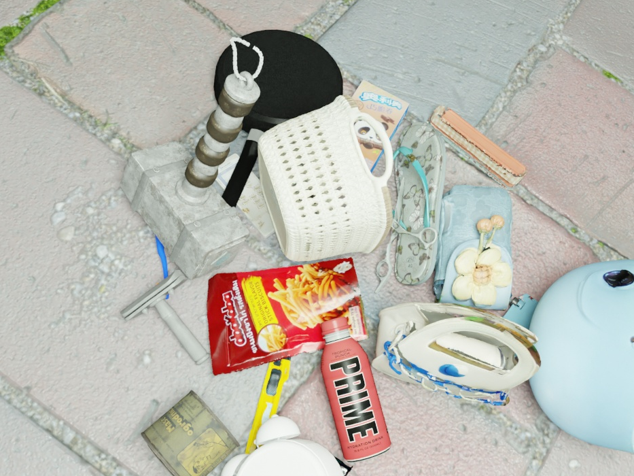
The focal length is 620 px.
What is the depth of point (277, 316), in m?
0.814
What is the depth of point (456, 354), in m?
0.736
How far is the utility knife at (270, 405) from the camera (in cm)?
80.5
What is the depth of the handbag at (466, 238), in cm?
90.3
